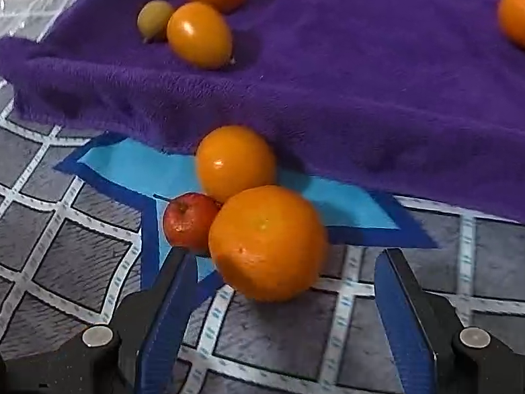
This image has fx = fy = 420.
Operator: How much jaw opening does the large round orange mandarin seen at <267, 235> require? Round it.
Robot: Approximately 4 cm
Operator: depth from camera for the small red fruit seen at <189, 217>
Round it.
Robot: Approximately 14 cm
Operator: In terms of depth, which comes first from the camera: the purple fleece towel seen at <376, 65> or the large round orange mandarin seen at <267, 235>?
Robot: The large round orange mandarin
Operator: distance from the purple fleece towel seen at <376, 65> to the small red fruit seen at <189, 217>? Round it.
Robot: Approximately 12 cm
